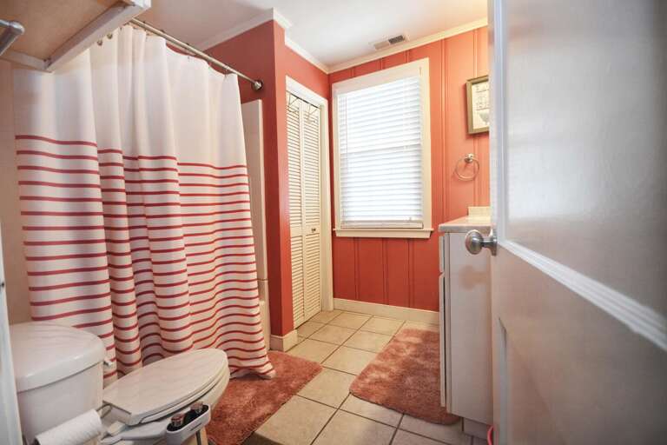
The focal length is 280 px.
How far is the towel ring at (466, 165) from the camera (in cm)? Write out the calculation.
Edges: (467, 153), (467, 181)
Real size ≈ 22.6 cm
Size in the image = 181 - 153 = 28 px
Depth = focal length × real size / size in the image = 280 × 22.6 / 28 = 226.0 cm
